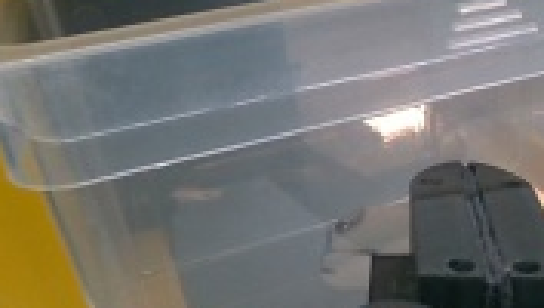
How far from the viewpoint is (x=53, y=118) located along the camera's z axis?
2.95 inches

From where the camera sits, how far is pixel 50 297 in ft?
0.384

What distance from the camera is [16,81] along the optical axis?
0.084m

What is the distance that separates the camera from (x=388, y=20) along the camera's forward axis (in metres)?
0.080

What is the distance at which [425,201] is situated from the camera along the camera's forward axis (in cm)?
10.4

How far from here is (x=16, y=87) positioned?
8.4cm

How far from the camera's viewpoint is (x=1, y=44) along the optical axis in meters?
0.096

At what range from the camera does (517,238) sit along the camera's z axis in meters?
0.087

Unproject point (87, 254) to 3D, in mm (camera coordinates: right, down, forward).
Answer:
(-30, 17, 118)

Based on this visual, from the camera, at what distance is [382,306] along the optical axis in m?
0.075

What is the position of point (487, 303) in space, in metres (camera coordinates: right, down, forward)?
(0.027, 0.019, 0.079)
